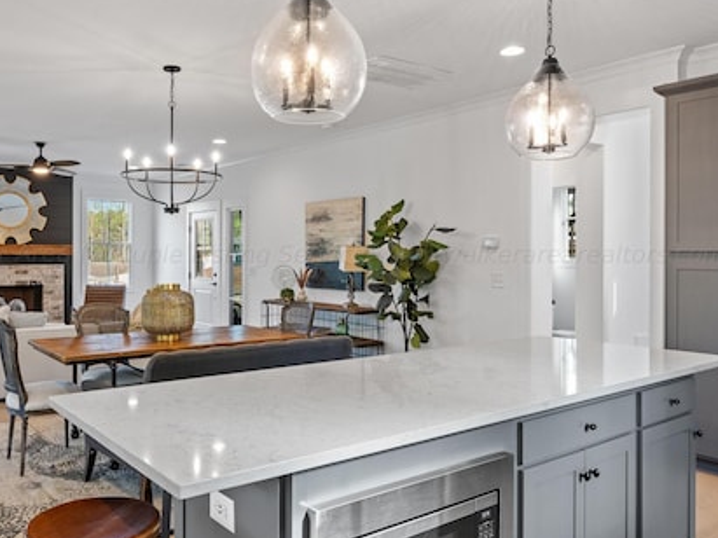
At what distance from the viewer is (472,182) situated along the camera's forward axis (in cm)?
567

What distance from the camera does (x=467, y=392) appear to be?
6.87 feet

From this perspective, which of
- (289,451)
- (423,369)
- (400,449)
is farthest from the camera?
(423,369)

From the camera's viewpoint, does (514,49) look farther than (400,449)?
Yes

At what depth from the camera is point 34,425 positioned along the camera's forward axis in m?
4.57

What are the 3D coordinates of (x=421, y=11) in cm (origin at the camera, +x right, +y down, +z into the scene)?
(33, -141, 348)

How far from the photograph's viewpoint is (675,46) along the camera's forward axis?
13.8 ft

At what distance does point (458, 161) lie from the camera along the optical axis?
577 centimetres

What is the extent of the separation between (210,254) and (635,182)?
5962 millimetres

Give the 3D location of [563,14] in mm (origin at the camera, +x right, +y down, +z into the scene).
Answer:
(1111, -1405, 3619)

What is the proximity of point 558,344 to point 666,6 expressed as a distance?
189cm

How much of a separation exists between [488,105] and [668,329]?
2.32m

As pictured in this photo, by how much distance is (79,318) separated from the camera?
559 centimetres

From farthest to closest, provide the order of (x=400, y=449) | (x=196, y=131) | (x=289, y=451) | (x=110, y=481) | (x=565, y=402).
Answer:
(x=196, y=131), (x=110, y=481), (x=565, y=402), (x=400, y=449), (x=289, y=451)

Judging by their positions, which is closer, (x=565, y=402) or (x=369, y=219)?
(x=565, y=402)

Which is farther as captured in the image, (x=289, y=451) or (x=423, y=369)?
(x=423, y=369)

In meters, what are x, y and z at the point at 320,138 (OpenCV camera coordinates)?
(-0.45, -1.48, 7.11)

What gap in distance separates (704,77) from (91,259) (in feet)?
29.2

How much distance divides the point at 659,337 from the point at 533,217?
1.35m

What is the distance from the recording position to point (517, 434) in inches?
79.2

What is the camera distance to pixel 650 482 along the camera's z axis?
258cm

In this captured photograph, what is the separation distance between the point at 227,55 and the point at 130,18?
81 centimetres

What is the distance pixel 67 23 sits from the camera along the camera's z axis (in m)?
3.39
